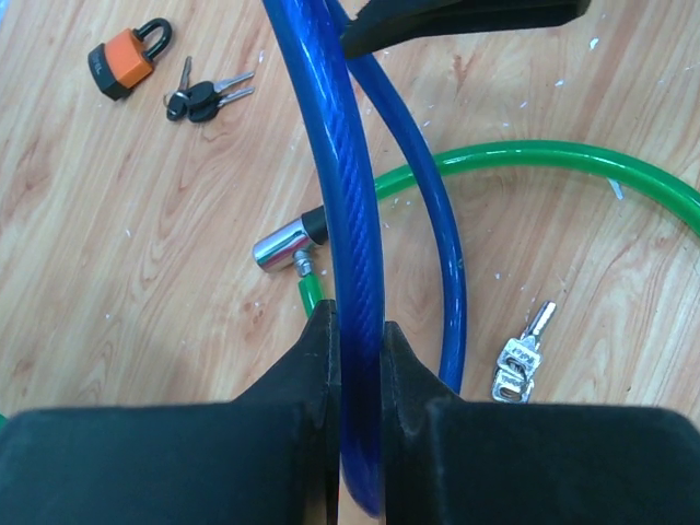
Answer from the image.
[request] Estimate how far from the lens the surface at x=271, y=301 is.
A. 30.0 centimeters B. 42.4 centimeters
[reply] A
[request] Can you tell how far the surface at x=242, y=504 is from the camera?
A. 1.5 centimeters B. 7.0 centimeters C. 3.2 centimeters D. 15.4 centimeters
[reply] C
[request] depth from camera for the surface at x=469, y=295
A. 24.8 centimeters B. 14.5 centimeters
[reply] A
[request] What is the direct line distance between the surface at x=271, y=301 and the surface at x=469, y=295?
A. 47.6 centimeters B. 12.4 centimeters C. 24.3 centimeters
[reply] B
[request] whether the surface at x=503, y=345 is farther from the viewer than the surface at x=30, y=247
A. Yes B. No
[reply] B
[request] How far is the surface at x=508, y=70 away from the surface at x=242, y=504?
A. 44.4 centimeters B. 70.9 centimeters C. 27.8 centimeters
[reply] C
